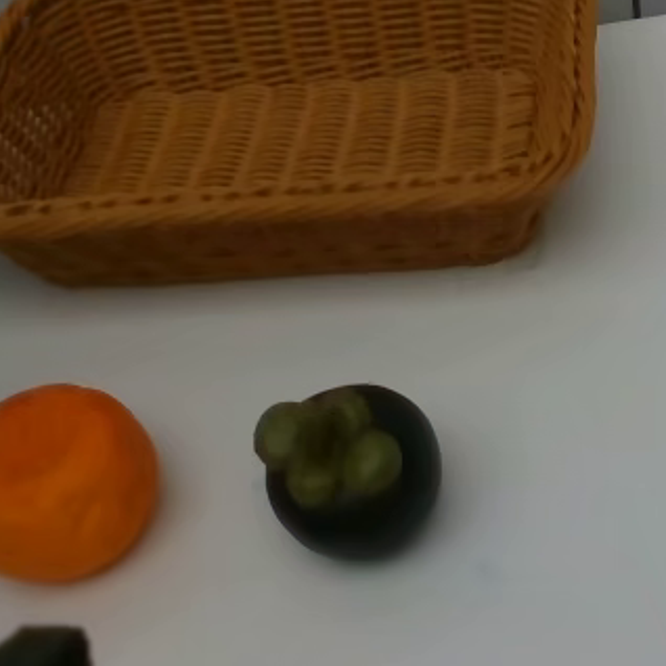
Q1. I'm about to grab the mangosteen at (350, 457). How wide is it?
[A] 0.086 m [B] 0.042 m [C] 0.060 m [D] 0.029 m
A1. C

Q2. please estimate depth for the orange-tan basket
[A] 1.088 m [B] 0.237 m [C] 0.655 m [D] 0.394 m
A2. C

Q3. please estimate depth for the mangosteen at (350, 457)
[A] 0.422 m [B] 0.295 m
A3. A

